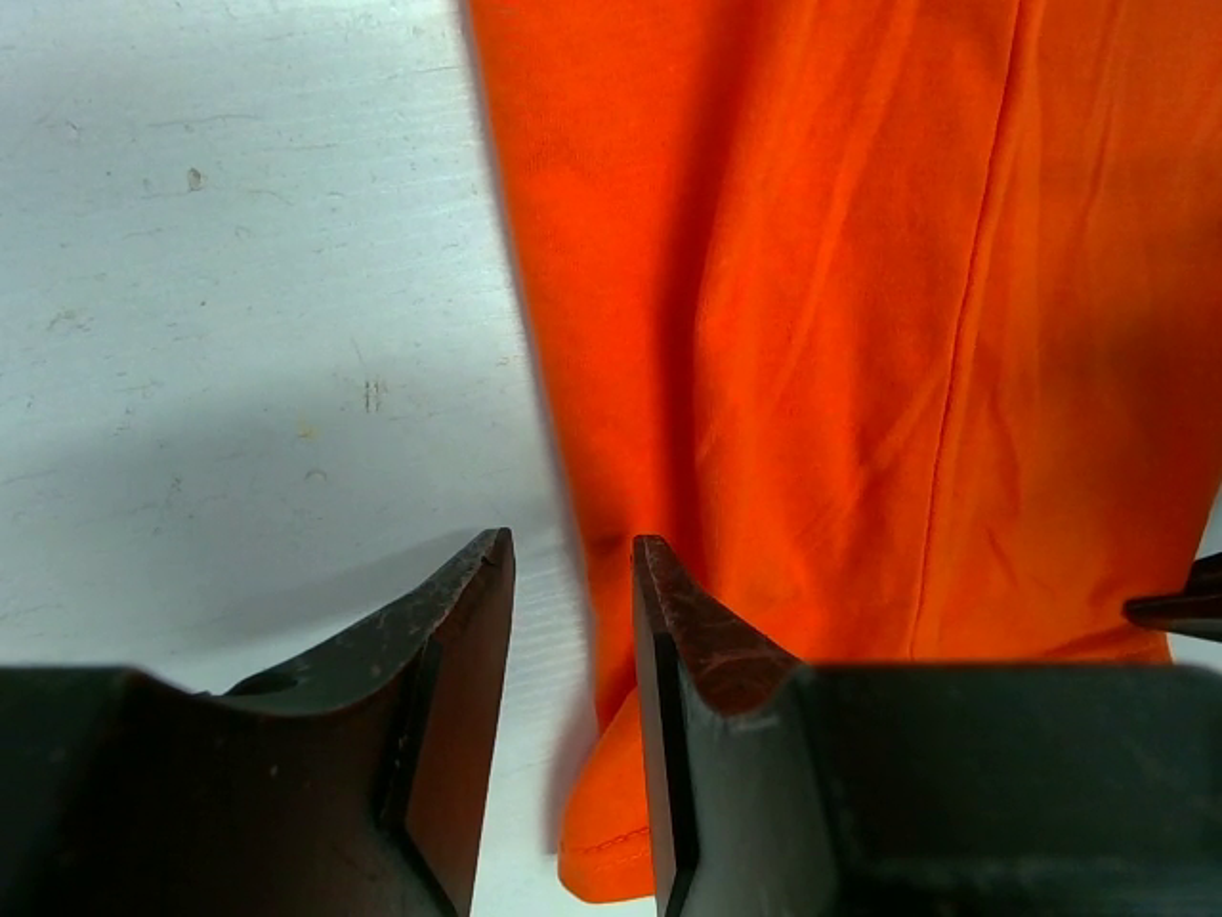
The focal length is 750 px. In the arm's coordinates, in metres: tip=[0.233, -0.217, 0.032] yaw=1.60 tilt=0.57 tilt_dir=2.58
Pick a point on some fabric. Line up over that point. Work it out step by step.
Fabric: at (871, 262)
Where the gripper would land: (545, 510)
Offset right in the picture ≈ 0.069 m
Offset up in the picture ≈ 0.051 m
Picture right, in the arm's axes = (cos(yaw), sin(yaw)) = (cos(1.60), sin(1.60)) = (-0.029, 1.000)
Picture up, in the arm's axes = (-sin(yaw), cos(yaw)) = (-1.000, -0.029)
Move = offset right * picture right + offset up * picture up = 0.069 * (-0.029, 1.000) + 0.051 * (-1.000, -0.029) = (-0.053, 0.068) m
New position = tip + move = (0.233, -0.217) + (-0.053, 0.068) = (0.180, -0.149) m
Length of the move = sqrt((-0.053)^2 + 0.068^2) = 0.086 m
Lined up before the move (within 0.02 m)? 0.086 >= 0.02, so no
